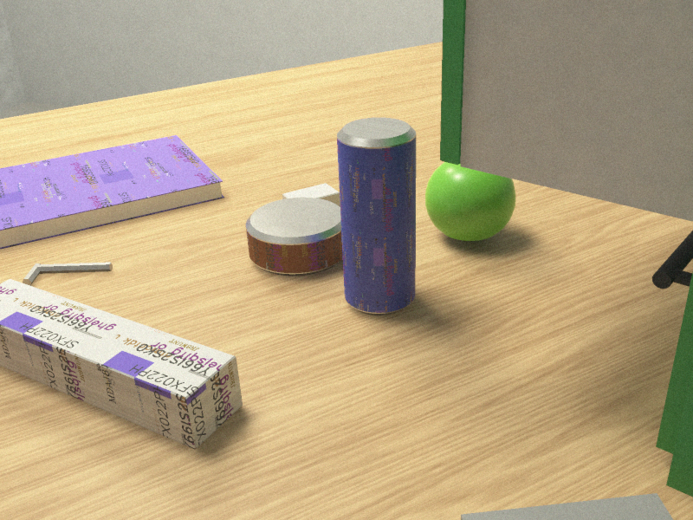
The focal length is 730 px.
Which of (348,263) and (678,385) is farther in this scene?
(348,263)

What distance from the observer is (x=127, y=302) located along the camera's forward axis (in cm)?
56.5

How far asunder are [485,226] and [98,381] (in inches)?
12.66

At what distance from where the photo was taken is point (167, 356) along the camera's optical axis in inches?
17.12

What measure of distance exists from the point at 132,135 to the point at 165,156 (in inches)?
5.95

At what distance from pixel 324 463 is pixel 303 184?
15.83 inches

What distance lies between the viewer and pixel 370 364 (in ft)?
1.58

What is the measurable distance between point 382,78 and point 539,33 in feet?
2.58

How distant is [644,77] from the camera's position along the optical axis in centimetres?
32.2

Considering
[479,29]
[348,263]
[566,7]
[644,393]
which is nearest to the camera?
[566,7]

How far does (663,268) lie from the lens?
16.81 inches

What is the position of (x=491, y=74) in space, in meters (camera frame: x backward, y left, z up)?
(-0.369, -0.073, 0.093)

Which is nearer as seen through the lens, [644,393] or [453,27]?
[453,27]

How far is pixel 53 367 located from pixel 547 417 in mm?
304

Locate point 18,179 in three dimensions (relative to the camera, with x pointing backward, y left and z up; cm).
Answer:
(-75.1, 33.5, 8.2)

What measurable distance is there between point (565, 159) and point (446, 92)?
2.84 inches

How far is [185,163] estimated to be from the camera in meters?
0.77

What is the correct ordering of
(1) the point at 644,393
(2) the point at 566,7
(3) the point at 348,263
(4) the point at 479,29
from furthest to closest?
1. (3) the point at 348,263
2. (1) the point at 644,393
3. (4) the point at 479,29
4. (2) the point at 566,7

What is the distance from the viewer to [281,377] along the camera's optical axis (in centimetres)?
47.5

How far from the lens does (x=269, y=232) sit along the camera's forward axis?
0.58 meters

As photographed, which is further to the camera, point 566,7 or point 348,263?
point 348,263

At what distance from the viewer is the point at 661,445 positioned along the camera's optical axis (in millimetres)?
389

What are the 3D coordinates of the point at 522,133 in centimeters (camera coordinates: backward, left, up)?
(-37.1, -8.9, 6.4)
